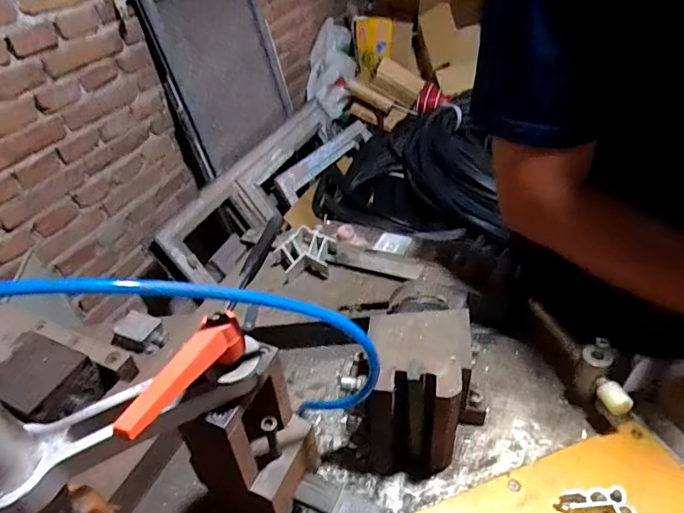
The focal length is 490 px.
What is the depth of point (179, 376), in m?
0.266
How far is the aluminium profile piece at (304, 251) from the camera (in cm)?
69.8
